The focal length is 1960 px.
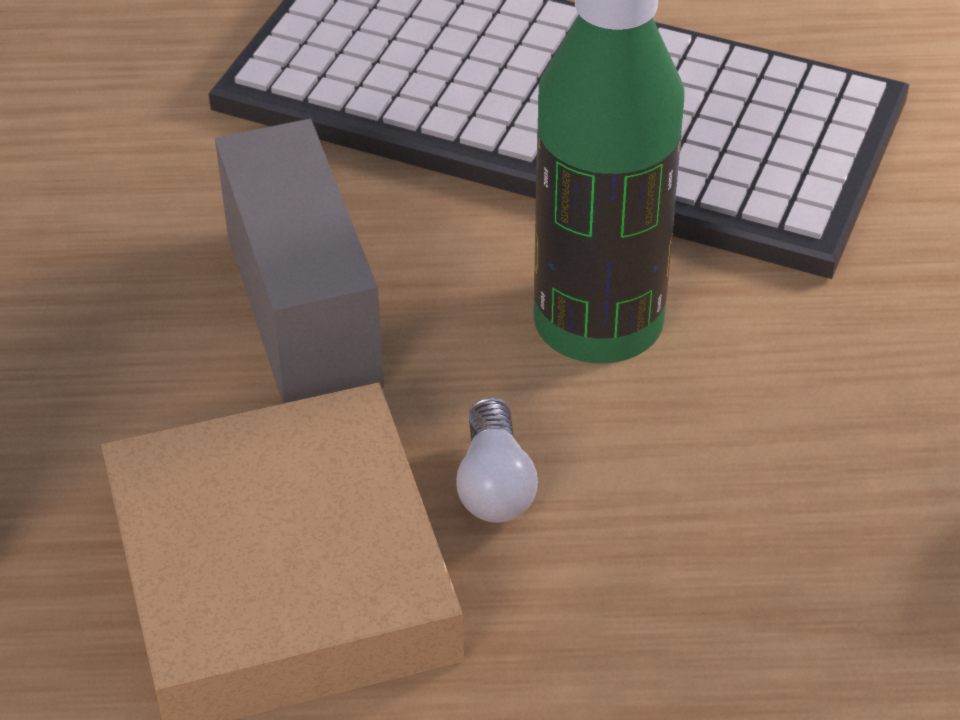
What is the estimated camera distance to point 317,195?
79.7cm

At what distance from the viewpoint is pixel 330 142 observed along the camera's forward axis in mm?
905

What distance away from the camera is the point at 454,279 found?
84.5 centimetres

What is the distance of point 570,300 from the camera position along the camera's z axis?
789mm

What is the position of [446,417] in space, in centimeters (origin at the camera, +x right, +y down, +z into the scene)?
(-1.4, 2.3, 79.1)

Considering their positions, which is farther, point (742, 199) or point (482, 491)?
point (742, 199)

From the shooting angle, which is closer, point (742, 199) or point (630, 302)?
point (630, 302)

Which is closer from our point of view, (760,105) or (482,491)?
(482,491)

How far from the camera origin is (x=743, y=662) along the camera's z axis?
0.709m

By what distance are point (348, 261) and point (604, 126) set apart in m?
0.119

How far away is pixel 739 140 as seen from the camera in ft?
2.892

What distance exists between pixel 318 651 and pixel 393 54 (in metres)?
0.349

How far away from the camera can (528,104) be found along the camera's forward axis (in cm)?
90.0

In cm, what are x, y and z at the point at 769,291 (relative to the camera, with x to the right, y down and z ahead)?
(12.4, -2.9, 83.9)

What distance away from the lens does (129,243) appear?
0.862m

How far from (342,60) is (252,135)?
11.4cm

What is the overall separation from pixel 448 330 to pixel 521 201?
0.284 ft
